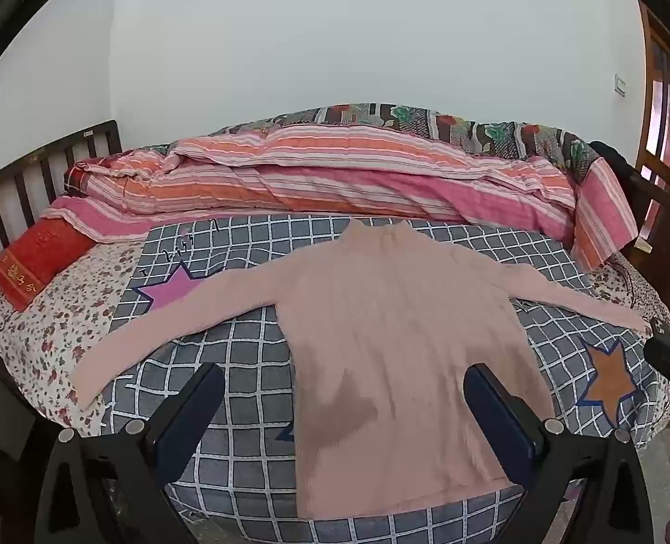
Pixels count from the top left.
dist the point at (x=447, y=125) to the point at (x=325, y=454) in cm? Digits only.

80.5

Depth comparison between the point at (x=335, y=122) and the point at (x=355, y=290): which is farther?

point at (x=335, y=122)

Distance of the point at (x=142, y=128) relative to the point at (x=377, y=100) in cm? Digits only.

95.5

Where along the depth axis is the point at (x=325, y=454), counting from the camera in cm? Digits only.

25.2

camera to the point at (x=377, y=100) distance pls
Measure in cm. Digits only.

72.0

